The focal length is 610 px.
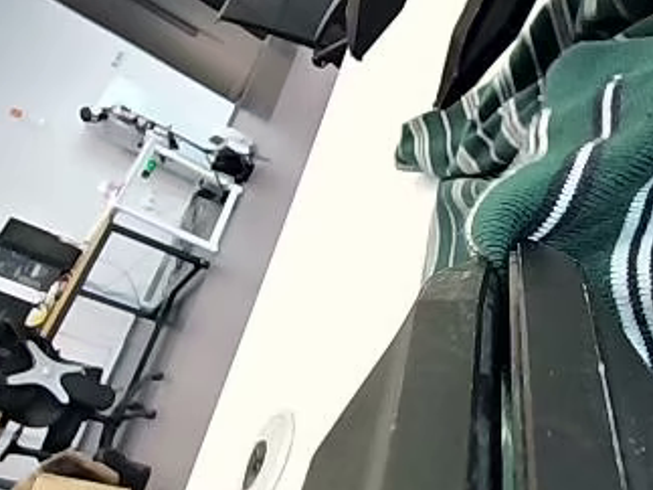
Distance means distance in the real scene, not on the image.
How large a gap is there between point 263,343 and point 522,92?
12.74 inches

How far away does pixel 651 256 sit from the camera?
0.316ft

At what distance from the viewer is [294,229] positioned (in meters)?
0.613

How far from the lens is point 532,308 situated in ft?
0.222

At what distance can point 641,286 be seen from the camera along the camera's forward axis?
0.315 ft

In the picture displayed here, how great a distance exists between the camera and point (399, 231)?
1.316ft

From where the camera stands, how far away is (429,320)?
0.071 m

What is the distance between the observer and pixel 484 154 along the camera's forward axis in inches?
11.89

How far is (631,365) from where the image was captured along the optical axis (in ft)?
0.195

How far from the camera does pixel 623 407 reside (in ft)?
0.180

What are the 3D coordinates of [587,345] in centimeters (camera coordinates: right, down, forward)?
(2.8, 1.1, 6.2)

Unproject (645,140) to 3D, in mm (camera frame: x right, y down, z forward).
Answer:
(55, -18, 97)

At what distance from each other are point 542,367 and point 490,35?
0.203 metres

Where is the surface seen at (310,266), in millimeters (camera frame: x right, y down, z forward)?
(-12, 18, 525)
